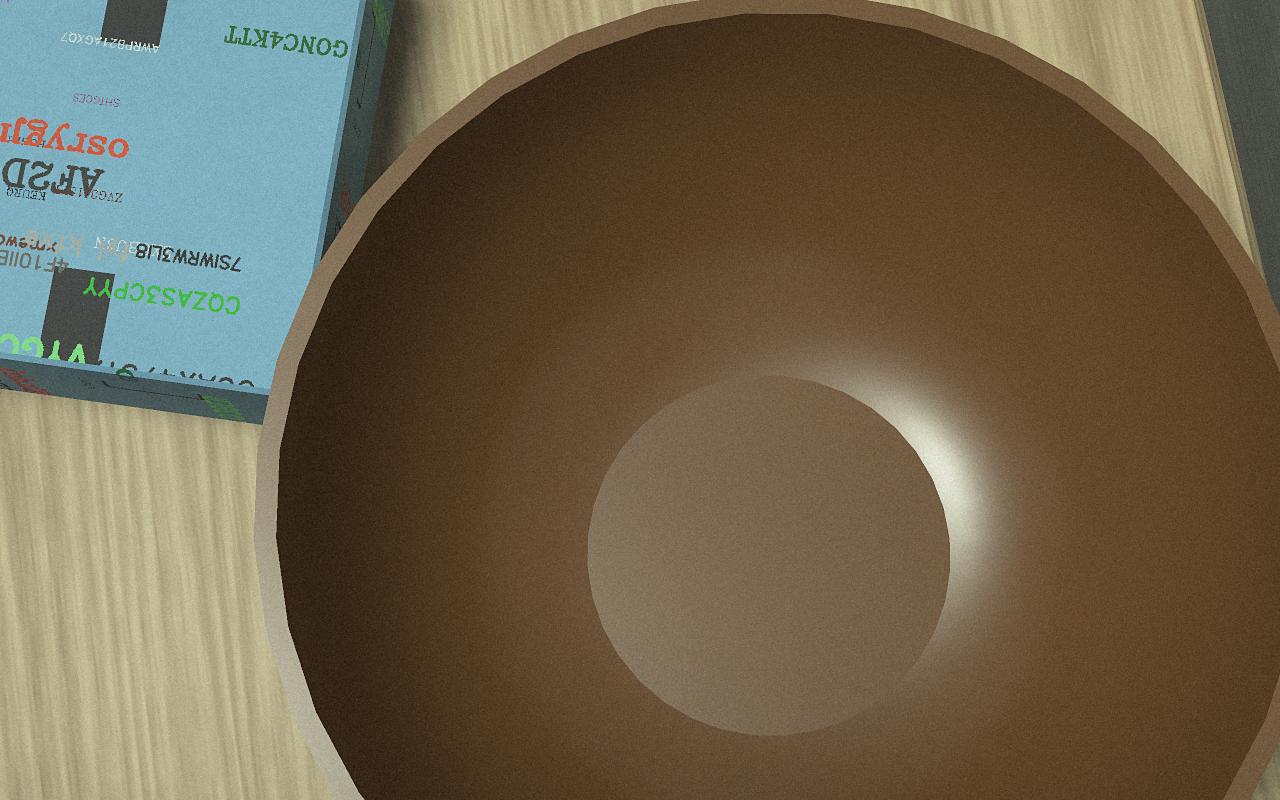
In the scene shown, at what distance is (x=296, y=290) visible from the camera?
1.141 ft

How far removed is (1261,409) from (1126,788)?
5.7cm

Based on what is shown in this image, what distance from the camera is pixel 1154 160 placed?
1.055 feet

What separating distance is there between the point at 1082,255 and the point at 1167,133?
4.8cm

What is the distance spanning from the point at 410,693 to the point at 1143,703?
106 millimetres

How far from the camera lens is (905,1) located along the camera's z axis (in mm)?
387

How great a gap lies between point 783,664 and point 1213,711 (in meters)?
0.069

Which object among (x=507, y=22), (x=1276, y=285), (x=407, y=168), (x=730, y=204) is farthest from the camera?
(x=1276, y=285)

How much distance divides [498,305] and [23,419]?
8.1cm

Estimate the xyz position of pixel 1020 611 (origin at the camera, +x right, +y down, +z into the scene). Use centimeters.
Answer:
(5.9, 3.3, 35.9)

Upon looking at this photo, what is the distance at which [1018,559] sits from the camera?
1.186 ft

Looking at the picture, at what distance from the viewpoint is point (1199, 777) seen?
1.034 ft

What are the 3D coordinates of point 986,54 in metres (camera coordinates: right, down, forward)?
(0.048, -0.048, 0.325)

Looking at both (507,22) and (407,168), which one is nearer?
(407,168)

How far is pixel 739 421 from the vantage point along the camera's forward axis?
368 mm

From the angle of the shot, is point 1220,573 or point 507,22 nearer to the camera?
point 1220,573

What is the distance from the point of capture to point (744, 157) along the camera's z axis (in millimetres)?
354

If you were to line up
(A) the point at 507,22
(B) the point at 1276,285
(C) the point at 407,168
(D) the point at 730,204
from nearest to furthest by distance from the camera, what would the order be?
(C) the point at 407,168
(D) the point at 730,204
(A) the point at 507,22
(B) the point at 1276,285

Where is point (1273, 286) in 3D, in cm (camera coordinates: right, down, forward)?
(23.4, -4.2, 86.0)

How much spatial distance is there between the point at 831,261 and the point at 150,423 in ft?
0.365

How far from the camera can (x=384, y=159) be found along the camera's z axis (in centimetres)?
38.1

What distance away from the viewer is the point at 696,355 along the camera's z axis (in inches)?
14.54
